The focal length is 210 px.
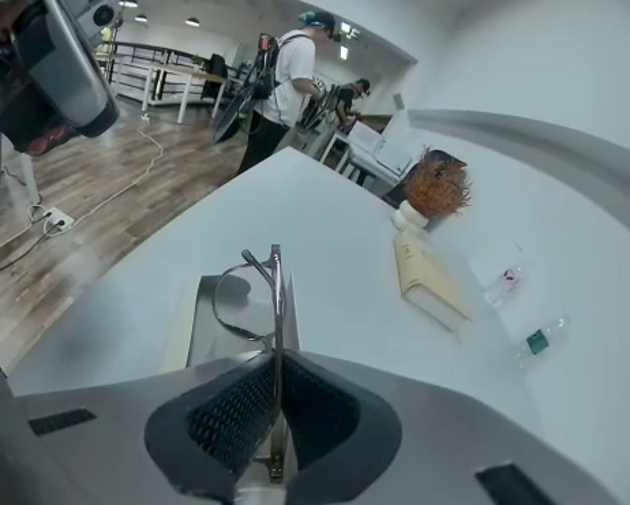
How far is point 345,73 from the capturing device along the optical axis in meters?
3.36

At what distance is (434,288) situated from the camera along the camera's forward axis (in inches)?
14.02

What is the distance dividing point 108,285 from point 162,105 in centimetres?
416.9

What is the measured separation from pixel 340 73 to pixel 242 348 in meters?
4.90

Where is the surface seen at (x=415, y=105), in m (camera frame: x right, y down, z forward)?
(1.224, -1.682, 2.044)

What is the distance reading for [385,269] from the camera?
40.7cm

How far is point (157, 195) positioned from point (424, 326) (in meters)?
1.65

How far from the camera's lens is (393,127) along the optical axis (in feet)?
8.28

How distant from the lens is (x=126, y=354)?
102 mm

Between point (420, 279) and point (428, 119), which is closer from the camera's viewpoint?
point (420, 279)

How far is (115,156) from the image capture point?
1178 mm

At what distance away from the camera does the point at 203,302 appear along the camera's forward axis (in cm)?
15.6

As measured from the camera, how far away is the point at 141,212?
102.1 centimetres

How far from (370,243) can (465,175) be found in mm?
1227

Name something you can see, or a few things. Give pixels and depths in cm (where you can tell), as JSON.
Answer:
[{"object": "open glasses case", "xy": [201, 317]}, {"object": "white bench", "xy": [349, 236], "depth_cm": 42.7}]

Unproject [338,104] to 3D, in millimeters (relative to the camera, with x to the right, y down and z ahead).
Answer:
(416, -2177, 2691)

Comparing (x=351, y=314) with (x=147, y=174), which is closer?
(x=351, y=314)

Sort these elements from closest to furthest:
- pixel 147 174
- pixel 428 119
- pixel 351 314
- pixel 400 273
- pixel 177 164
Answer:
pixel 351 314 < pixel 400 273 < pixel 147 174 < pixel 177 164 < pixel 428 119
